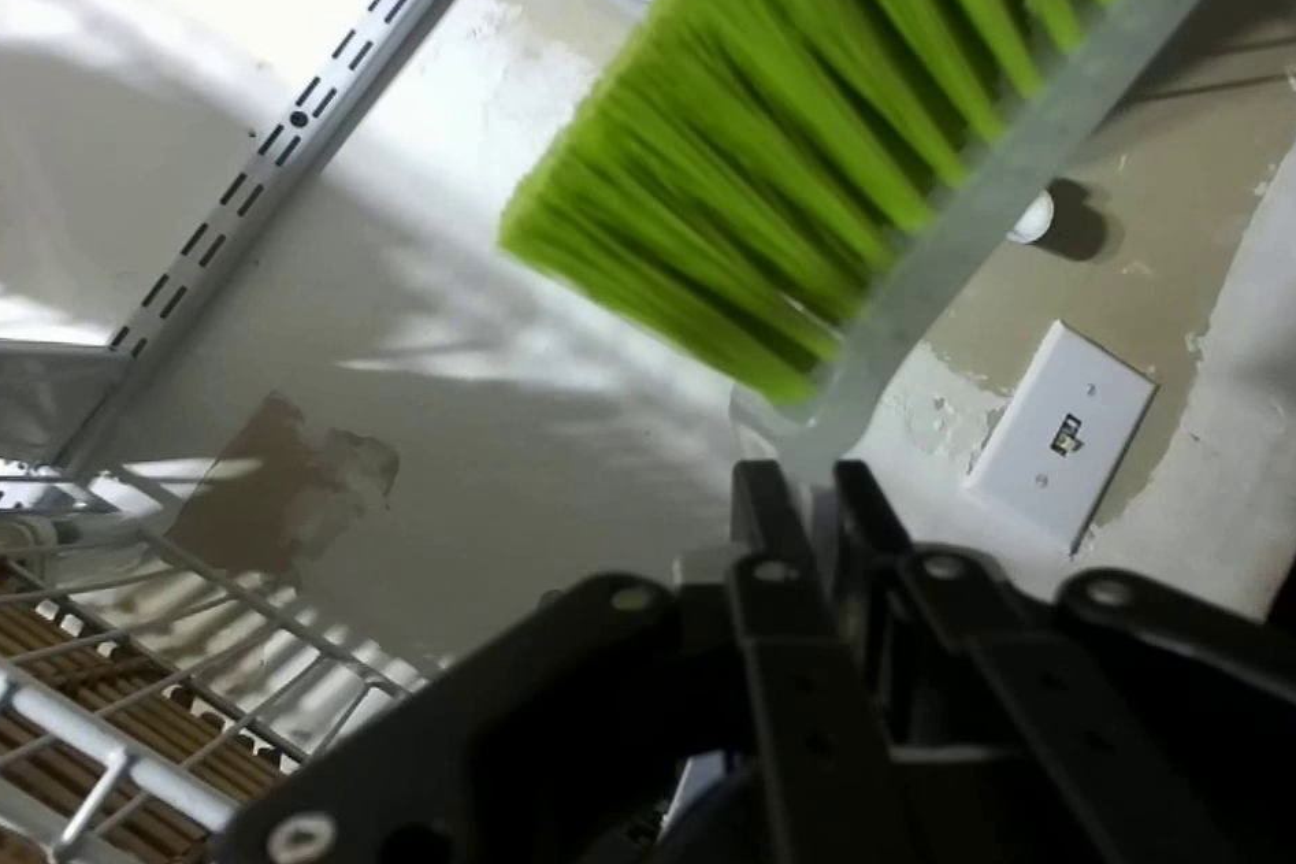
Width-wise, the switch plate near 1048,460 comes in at 6.9 cm.
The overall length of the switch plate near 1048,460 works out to 10.7 cm.
